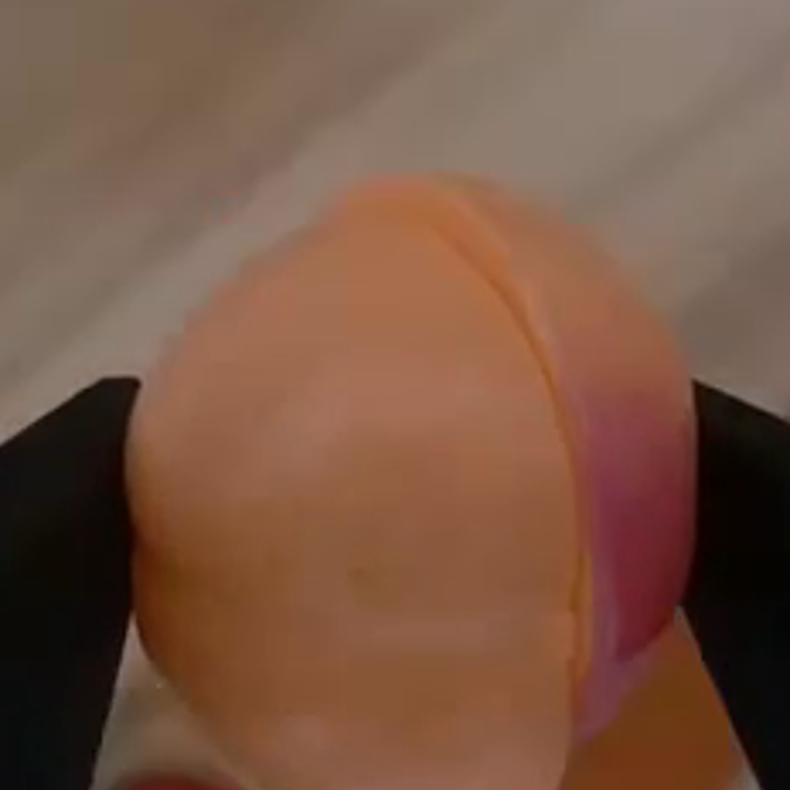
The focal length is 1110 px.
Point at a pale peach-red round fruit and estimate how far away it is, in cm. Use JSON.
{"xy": [396, 515], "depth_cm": 8.1}
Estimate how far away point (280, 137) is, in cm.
17.3
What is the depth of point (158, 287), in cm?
17.8
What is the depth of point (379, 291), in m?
0.088
